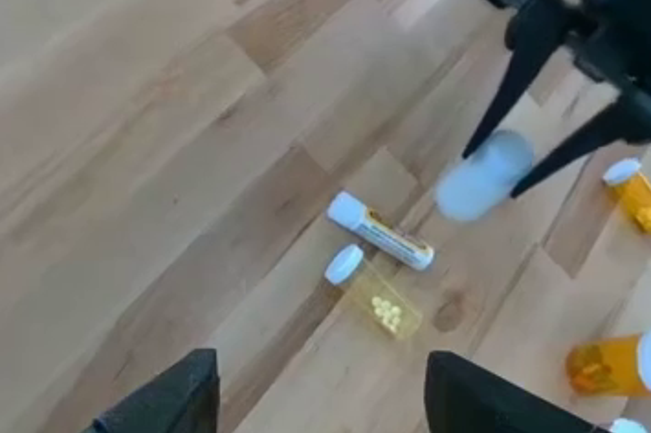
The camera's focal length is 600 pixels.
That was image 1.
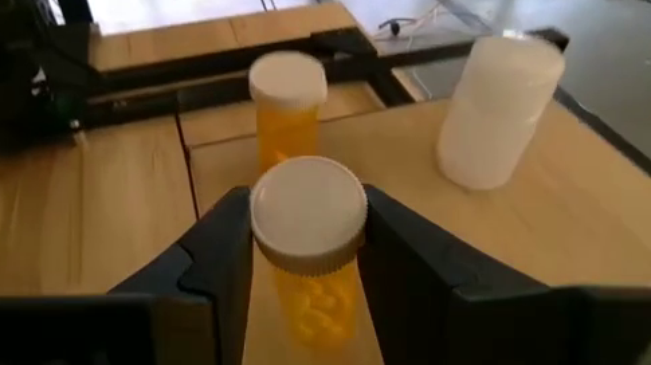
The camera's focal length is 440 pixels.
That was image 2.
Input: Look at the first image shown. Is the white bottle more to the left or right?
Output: right
